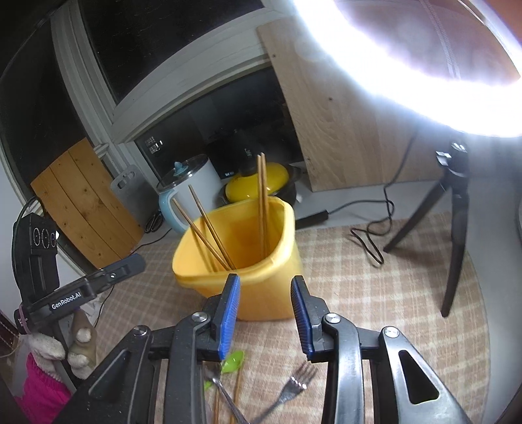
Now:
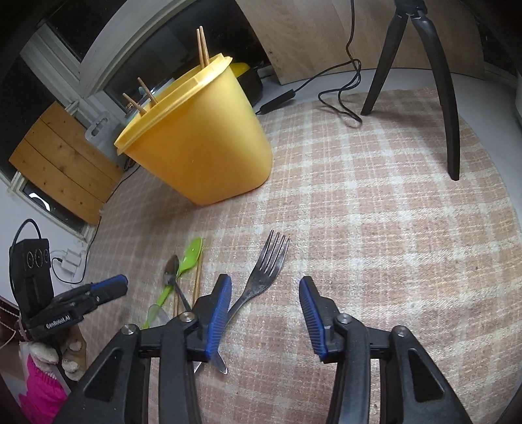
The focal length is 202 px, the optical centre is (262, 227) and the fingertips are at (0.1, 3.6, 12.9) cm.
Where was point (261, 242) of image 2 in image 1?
[294, 363]
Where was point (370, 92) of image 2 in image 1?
[396, 236]
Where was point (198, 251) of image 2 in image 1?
[239, 362]
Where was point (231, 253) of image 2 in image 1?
[269, 367]
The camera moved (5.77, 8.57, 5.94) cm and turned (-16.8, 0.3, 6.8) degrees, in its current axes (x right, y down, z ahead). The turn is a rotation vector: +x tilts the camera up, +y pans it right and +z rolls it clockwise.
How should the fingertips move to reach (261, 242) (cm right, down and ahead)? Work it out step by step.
Same point in image 1: (294, 363)
Lens distortion: too large to triangulate
Estimated depth ≈ 19.6 cm
Right of the camera = (x − centre x) × depth / focal length = (261 − 262) × 19.6 / 202 = -0.1 cm
Down from the camera = (y − centre y) × depth / focal length = (242 − 227) × 19.6 / 202 = 1.5 cm
From the fingertips = (right, down, depth) − fingertips = (-0.1, 1.5, 19.6) − (0.1, 3.6, 12.9) = (-0.2, -2.1, 6.7) cm
If I closed now, would that point be between the fingertips? no
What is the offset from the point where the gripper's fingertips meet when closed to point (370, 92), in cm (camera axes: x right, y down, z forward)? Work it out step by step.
Same point in image 1: (396, 236)
Lens distortion: too large to triangulate
Estimated depth ≈ 18.1 cm
Right of the camera ≈ 13.3 cm
Down from the camera ≈ -16.6 cm
From the fingertips = (right, down, depth) − fingertips = (13.3, -16.6, 18.1) − (0.1, 3.6, 12.9) = (13.2, -20.2, 5.2) cm
If I closed now, would that point be between the fingertips? no
